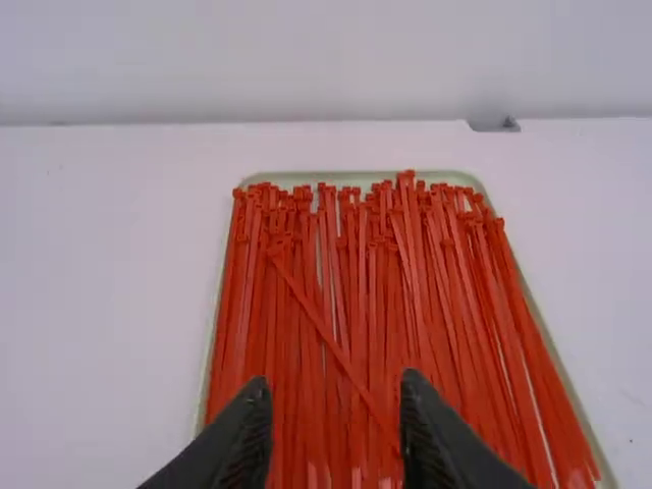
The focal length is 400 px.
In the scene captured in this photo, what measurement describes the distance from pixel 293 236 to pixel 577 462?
0.271 metres

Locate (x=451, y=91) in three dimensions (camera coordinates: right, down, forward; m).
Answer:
(0.156, -0.209, 0.526)

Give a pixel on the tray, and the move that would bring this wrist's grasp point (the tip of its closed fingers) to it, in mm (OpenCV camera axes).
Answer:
[358, 176], offset (25, -114, 345)

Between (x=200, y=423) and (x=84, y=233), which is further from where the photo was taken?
(x=84, y=233)

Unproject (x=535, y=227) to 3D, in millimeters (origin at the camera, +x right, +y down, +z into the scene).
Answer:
(203, -21, 400)

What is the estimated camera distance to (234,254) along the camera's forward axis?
35.6 centimetres

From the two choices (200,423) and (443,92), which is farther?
(443,92)

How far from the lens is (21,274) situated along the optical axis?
34.6 cm

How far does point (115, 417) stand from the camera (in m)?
0.269

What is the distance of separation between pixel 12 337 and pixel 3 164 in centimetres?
25.2

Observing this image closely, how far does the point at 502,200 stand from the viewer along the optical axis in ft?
1.400

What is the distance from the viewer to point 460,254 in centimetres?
36.1

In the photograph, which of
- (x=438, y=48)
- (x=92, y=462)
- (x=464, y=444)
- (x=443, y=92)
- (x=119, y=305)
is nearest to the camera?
(x=464, y=444)

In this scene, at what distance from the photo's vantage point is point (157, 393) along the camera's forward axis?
0.280 meters

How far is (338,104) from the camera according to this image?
53.1cm

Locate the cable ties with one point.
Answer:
[376,284]

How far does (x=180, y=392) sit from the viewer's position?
281 millimetres

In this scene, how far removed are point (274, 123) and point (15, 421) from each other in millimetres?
402

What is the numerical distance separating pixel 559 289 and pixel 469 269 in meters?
0.081
